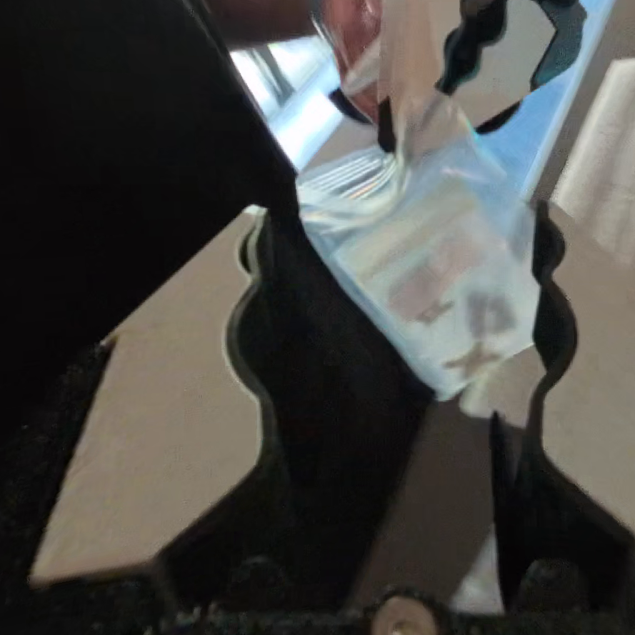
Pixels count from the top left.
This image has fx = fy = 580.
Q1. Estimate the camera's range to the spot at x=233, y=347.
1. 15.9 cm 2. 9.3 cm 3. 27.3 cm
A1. 2

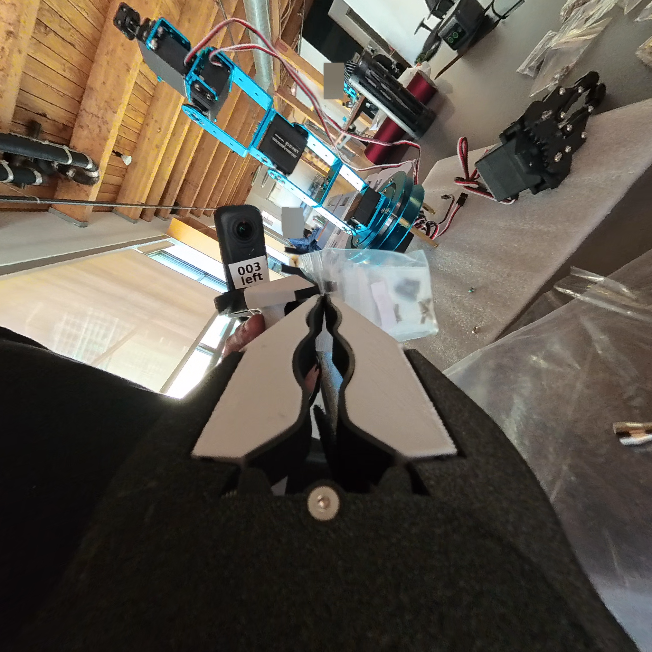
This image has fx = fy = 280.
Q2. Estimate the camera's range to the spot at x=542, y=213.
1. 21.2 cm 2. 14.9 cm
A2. 1

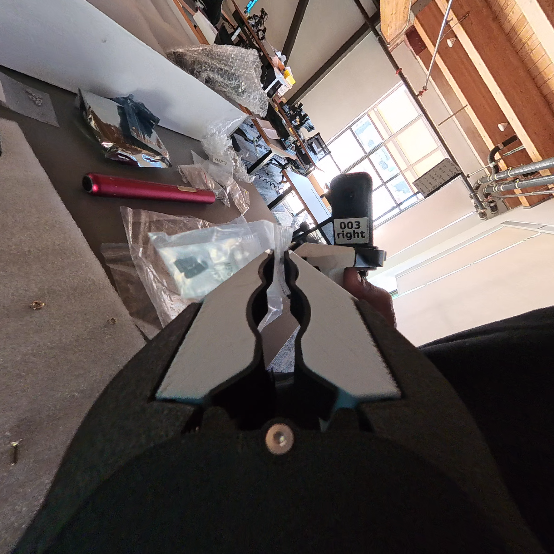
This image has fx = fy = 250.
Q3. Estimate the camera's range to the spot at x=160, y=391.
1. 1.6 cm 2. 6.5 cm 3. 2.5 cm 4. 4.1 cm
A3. 2

